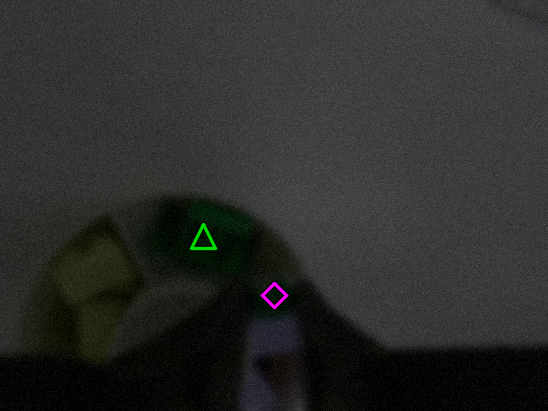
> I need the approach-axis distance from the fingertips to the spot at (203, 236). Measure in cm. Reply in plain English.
Moving straight along its axis, the tool tip reaches the level of the spot at (203, 236) after 5.1 centimetres.
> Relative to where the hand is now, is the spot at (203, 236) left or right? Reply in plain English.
The spot at (203, 236) lies to the gripper's left.
